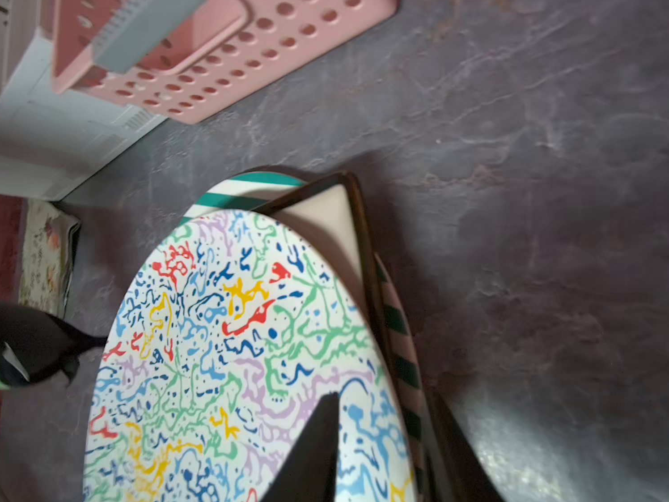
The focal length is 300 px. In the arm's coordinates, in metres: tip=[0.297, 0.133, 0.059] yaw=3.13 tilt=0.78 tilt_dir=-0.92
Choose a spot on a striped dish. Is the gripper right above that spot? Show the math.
Striped dish: at (248, 183)
Going straight down, the gripper lands at: (398, 396)
Gap right in the image ≈ -0.125 m
Gap up in the image ≈ 0.098 m
Image right, in the arm's axes = (cos(yaw), sin(yaw)) = (cos(3.13), sin(3.13)) = (-1.000, 0.012)
Image up, in the arm's axes = (-sin(yaw), cos(yaw)) = (-0.012, -1.000)
Move = gap right · image right + gap up · image up = -0.125 · (-1.000, 0.012) + 0.098 · (-0.012, -1.000) = (0.124, -0.100) m
Goal = tip + move = (0.297, 0.133) + (0.124, -0.100) = (0.421, 0.033) m
Distance to move = √(0.124² + (-0.100)²) = 0.159 m
Lined up (within 0.02 m)? 0.159 ≥ 0.02, so no
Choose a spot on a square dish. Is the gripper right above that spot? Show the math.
Square dish: at (322, 214)
Going straight down, the gripper lands at: (398, 396)
Gap right in the image ≈ -0.044 m
Gap up in the image ≈ 0.067 m
Image right, in the arm's axes = (cos(yaw), sin(yaw)) = (cos(3.13), sin(3.13)) = (-1.000, 0.012)
Image up, in the arm's axes = (-sin(yaw), cos(yaw)) = (-0.012, -1.000)
Move = gap right · image right + gap up · image up = -0.044 · (-1.000, 0.012) + 0.067 · (-0.012, -1.000) = (0.043, -0.068) m
Goal = tip + move = (0.297, 0.133) + (0.043, -0.068) = (0.340, 0.065) m
Distance to move = √(0.043² + (-0.068)²) = 0.080 m
Lined up (within 0.02 m)? 0.080 ≥ 0.02, so no
